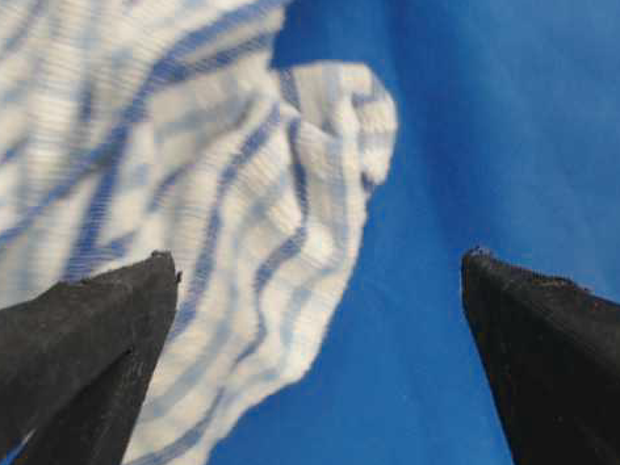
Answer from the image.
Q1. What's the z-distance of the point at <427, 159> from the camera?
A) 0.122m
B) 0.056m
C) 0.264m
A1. C) 0.264m

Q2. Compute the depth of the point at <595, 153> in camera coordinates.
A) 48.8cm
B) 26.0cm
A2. B) 26.0cm

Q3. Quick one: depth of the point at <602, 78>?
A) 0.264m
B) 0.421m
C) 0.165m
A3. A) 0.264m

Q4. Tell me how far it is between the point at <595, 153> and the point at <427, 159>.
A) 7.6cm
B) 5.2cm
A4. B) 5.2cm

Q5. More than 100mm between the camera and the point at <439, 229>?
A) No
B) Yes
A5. B) Yes

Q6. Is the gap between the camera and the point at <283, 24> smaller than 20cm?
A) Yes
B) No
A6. B) No

